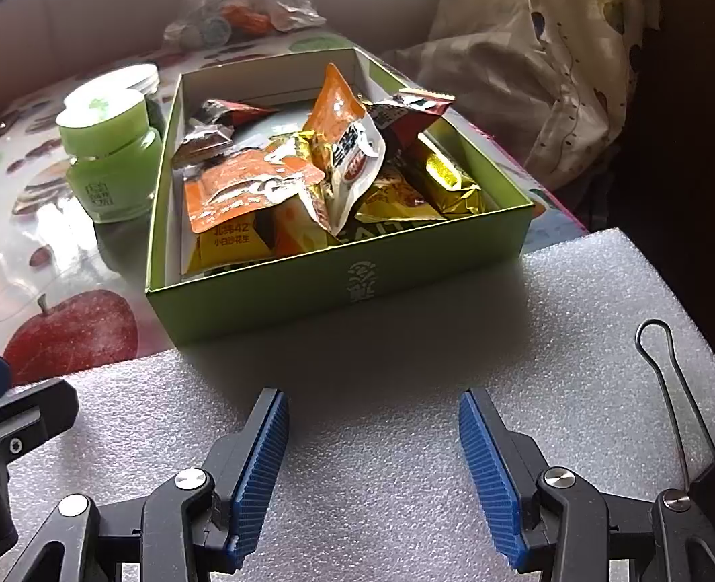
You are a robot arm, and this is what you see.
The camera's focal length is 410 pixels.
Q1. distance from camera to the spot at pixel x=425, y=519, in cm? Number only.
A1. 10.4

Q2. distance from camera to the spot at pixel x=108, y=340, in cm? Number only.
A2. 15.4

Q3. distance from camera to the spot at pixel x=62, y=467, in cm? Number only.
A3. 10.7

Q4. distance from camera to the spot at pixel x=633, y=28, in cm? Number only.
A4. 42.4

Q5. distance from camera to the spot at pixel x=177, y=25, in cm? Number only.
A5. 47.3

Q6. distance from camera to the spot at pixel x=676, y=225, in cm? Number only.
A6. 61.1

Q7. Say the depth of the spot at pixel x=652, y=515. (in cm) Number only.
A7. 5.8

